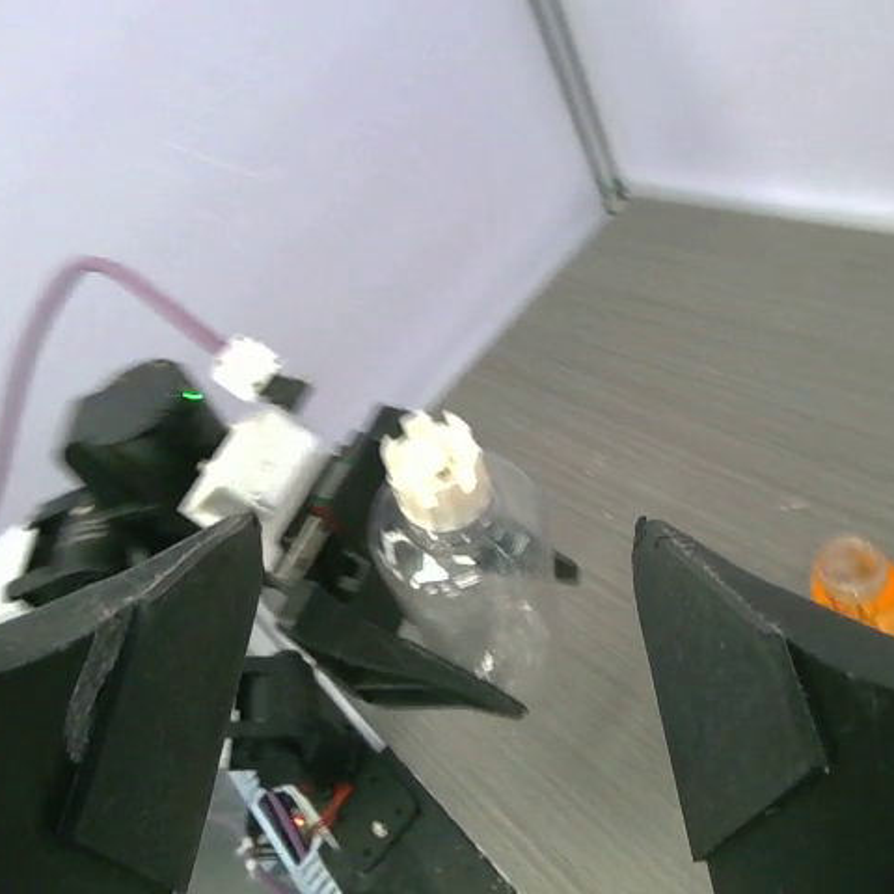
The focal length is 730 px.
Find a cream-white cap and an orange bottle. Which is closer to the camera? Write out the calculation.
Cream-white cap: pixel (434, 464), depth: about 22.9 cm
Orange bottle: pixel (855, 582), depth: about 44.6 cm
Depths: 22.9 < 44.6
Closer: cream-white cap
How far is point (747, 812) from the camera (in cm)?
9.0
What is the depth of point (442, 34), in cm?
79.3
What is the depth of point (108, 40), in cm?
61.1
